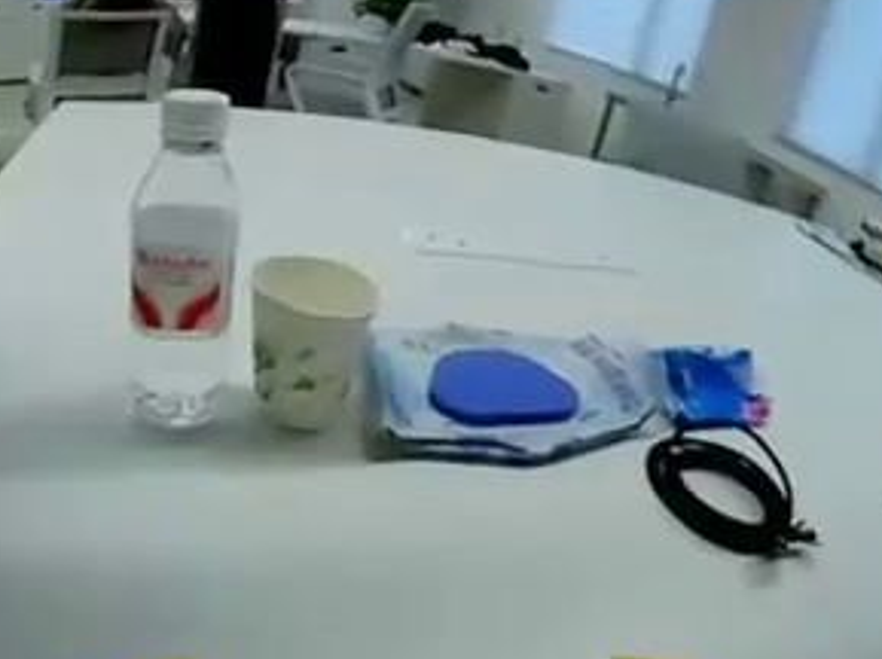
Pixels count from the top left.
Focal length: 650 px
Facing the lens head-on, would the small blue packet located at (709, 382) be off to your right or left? left
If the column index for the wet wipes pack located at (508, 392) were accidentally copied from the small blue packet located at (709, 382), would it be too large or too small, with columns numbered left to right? too large
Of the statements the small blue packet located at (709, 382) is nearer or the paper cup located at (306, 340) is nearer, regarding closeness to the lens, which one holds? the paper cup is nearer
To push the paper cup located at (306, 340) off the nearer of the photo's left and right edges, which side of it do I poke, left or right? right
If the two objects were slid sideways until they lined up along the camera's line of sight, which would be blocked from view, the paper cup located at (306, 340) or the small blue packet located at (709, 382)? the small blue packet
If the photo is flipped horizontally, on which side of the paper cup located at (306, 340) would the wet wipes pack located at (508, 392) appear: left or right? left
